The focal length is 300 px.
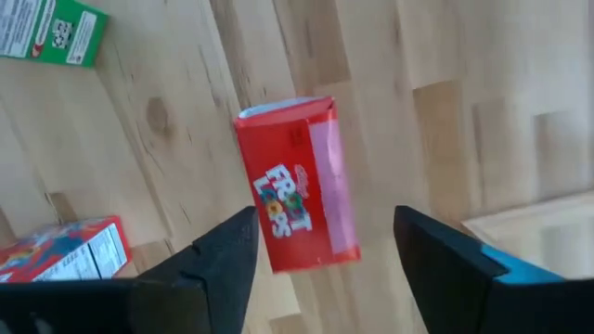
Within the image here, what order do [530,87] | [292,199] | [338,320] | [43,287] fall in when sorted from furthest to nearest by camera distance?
[338,320] → [530,87] → [292,199] → [43,287]

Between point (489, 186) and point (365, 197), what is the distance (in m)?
0.105

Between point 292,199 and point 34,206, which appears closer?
point 292,199

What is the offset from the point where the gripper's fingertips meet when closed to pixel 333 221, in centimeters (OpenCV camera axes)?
(0.2, 0.4, 1.3)

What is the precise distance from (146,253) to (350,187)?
0.615ft

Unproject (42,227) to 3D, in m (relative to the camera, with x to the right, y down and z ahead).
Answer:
(-0.224, 0.052, 0.255)

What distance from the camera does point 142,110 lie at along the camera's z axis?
23.4 centimetres

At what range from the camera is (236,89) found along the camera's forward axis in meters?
0.231

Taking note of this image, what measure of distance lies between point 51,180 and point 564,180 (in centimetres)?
42.8

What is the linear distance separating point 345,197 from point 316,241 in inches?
0.86

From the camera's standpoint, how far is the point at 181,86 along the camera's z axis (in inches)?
9.07

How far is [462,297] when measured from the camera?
0.067 meters

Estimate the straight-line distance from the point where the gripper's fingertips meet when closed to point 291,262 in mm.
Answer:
31

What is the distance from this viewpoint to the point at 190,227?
257 mm

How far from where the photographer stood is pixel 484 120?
0.780 ft

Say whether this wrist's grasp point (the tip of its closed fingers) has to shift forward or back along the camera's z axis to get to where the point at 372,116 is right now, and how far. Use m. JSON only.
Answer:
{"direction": "forward", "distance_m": 0.128}

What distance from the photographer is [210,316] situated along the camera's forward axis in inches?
2.39

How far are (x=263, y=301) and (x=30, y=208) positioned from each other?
21.5cm

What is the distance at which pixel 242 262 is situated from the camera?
0.079 meters

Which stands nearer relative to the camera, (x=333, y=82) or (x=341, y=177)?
(x=341, y=177)

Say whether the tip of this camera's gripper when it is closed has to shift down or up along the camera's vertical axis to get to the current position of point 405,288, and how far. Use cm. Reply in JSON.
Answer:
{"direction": "down", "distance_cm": 9.2}

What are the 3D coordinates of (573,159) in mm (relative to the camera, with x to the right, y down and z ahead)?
(222, -6, 245)

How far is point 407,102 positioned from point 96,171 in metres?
0.258

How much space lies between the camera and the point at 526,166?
0.246 meters

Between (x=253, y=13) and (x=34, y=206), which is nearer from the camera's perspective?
(x=253, y=13)

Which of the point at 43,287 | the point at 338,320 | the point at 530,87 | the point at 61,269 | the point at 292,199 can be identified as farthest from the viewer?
the point at 338,320

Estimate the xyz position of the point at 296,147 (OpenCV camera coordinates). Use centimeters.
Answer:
(-0.2, -0.7, 11.6)
